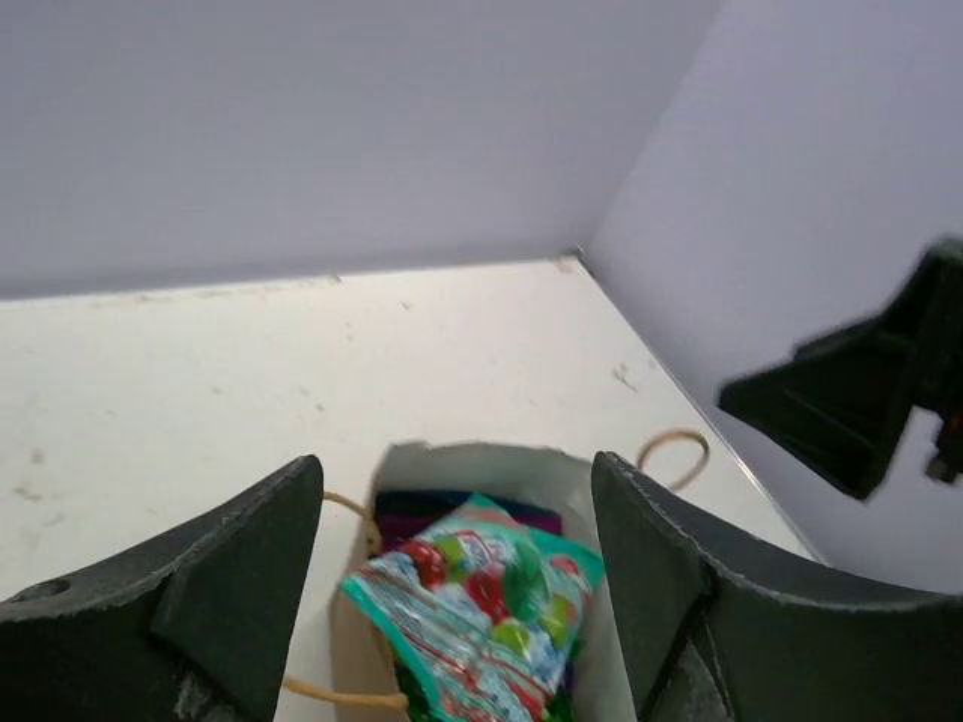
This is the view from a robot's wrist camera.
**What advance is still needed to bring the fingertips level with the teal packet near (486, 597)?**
Approximately 1.4 inches

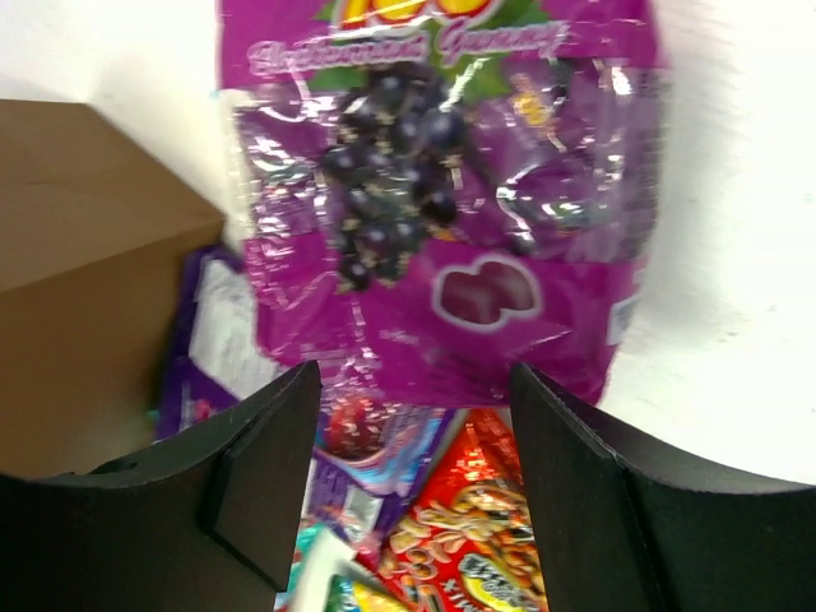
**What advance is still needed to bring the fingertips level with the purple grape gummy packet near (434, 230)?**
Approximately 1.4 inches

